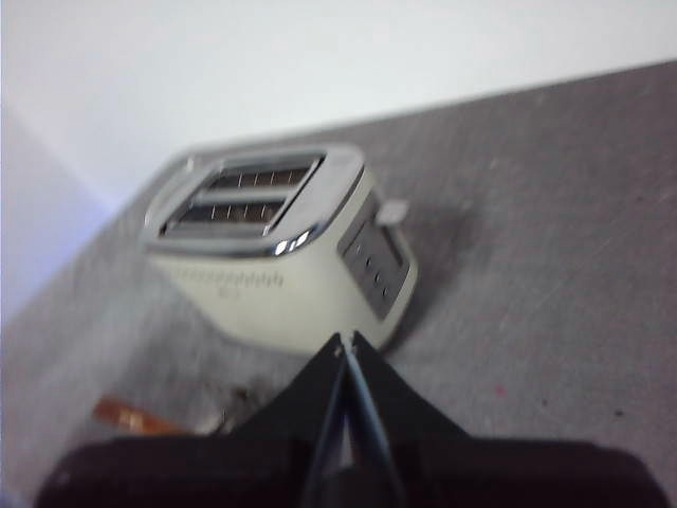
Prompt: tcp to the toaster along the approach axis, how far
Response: 0.254 m

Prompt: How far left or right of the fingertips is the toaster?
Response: 0.052 m to the left

